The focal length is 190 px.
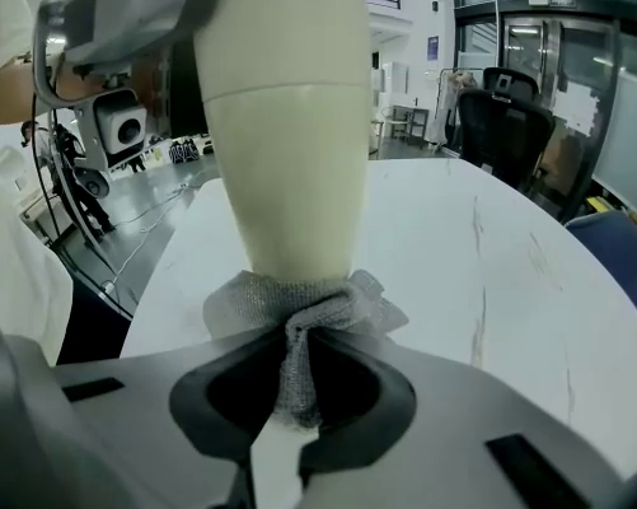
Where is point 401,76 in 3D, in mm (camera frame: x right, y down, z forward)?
(1834, -3611, 2885)

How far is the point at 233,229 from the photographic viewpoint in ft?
0.789

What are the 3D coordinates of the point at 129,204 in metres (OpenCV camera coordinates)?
(-2.557, -0.617, 1.826)

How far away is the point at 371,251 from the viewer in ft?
0.726

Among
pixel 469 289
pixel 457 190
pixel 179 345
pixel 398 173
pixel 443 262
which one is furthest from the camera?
pixel 398 173

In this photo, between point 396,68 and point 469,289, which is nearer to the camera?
point 469,289

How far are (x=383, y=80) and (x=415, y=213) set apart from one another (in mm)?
4864

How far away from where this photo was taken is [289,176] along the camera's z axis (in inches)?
3.79

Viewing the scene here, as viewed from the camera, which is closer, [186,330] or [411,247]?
[186,330]

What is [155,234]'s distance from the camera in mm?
1417

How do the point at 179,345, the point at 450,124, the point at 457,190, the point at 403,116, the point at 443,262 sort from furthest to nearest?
the point at 403,116 > the point at 450,124 > the point at 457,190 > the point at 443,262 > the point at 179,345

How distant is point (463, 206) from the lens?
0.924ft

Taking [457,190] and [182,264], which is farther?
[457,190]

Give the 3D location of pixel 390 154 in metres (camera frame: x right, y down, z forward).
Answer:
(1.240, -1.631, 2.859)

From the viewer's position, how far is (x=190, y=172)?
8.148 ft

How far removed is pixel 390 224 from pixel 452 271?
0.099 meters

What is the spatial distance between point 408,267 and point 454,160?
1.514ft

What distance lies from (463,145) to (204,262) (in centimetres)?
134.6

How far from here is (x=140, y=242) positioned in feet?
4.325

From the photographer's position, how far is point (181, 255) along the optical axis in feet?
0.666

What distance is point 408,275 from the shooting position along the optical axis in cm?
19.5

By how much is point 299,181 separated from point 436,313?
0.165 m

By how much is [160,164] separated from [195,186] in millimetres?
1906
